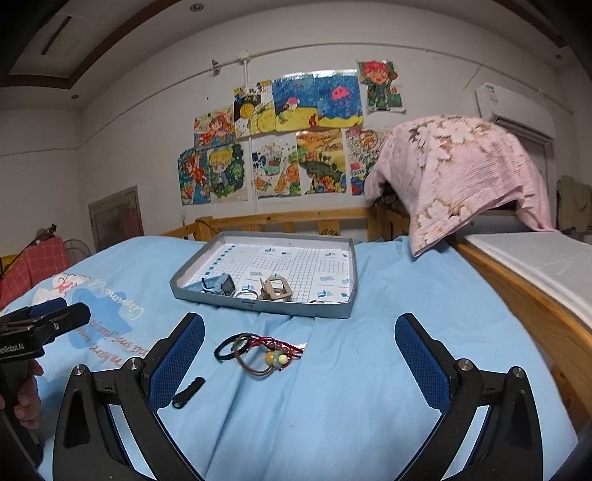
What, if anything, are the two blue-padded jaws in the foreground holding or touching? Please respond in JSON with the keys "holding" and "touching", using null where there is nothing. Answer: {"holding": null, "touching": null}
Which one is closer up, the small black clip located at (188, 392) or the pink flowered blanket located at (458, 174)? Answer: The small black clip
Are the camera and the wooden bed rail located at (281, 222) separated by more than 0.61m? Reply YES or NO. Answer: YES
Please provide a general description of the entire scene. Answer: The photo shows a bedroom in which a bed with a light blue cover holds a grey-rimmed tray, a cluster of bands and a small black item. Colourful pictures are displayed on the white wall behind the bed, and a floral cloth is draped over something on the right. Two black gripper jaws with blue pads appear in the foreground, and part of another device held by a hand is visible at the left edge.
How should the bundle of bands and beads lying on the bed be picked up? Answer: Grasp the bundle gently around several of its bands together so that none of them slips away.
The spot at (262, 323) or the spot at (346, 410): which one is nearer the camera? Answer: The spot at (346, 410)
